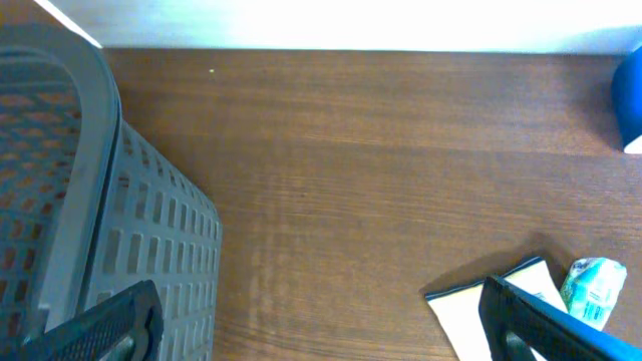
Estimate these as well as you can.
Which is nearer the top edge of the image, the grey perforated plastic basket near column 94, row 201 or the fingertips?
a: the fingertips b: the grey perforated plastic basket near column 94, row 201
b
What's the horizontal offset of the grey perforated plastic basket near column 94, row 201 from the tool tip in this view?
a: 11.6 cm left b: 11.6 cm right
a
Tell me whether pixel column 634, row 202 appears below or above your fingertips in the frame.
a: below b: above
b
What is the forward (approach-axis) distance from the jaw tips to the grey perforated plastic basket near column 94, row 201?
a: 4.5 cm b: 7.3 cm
b
